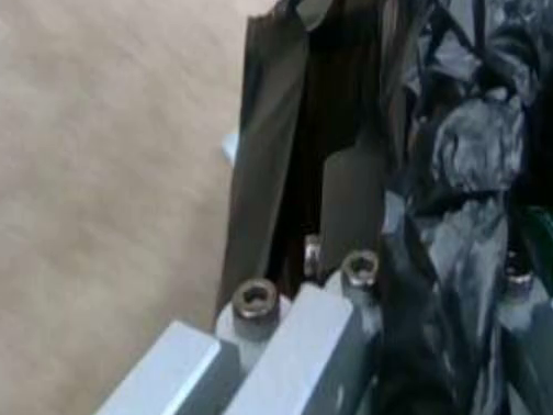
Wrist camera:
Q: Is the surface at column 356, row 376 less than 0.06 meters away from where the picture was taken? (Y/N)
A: N
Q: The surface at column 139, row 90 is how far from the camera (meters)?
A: Approximately 0.423 meters
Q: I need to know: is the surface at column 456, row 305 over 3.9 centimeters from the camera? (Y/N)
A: Y
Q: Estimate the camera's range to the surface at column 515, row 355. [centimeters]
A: Approximately 9.9 centimeters
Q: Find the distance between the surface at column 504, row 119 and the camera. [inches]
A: Approximately 3.7 inches
